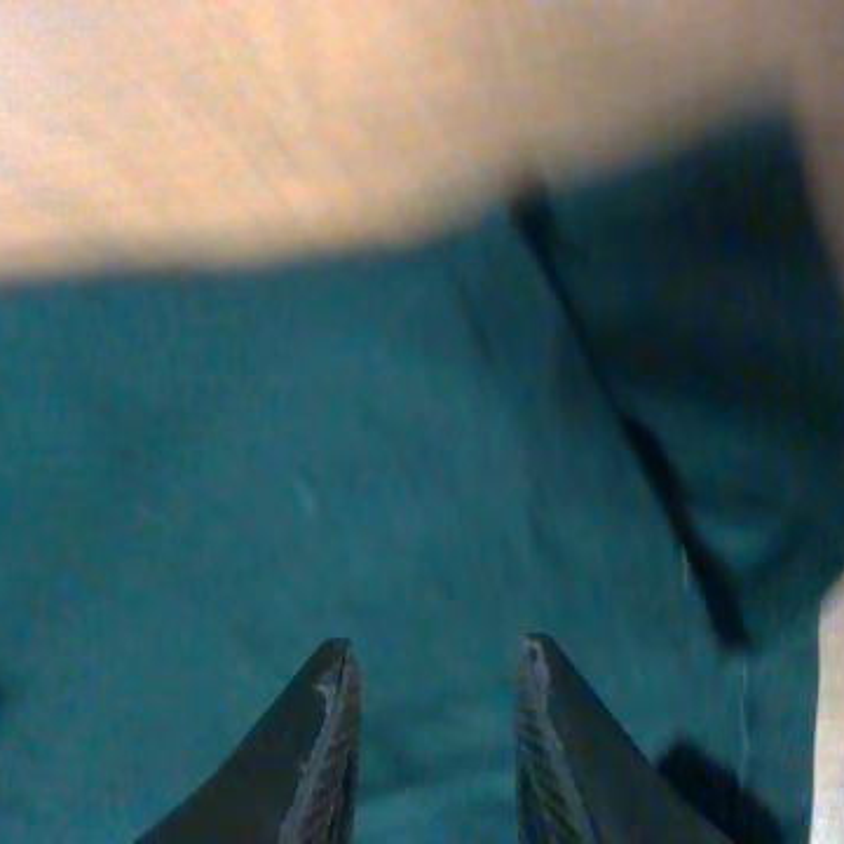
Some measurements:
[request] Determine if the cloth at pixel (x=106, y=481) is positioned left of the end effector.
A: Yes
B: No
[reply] A
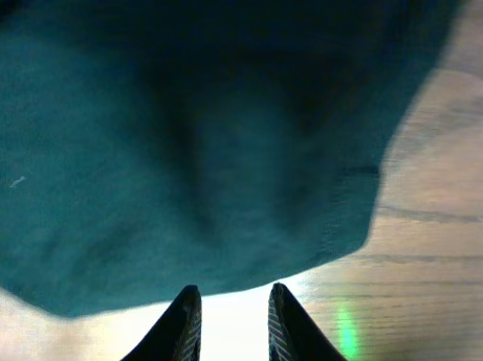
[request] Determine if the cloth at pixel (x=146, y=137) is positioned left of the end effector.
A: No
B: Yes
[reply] B
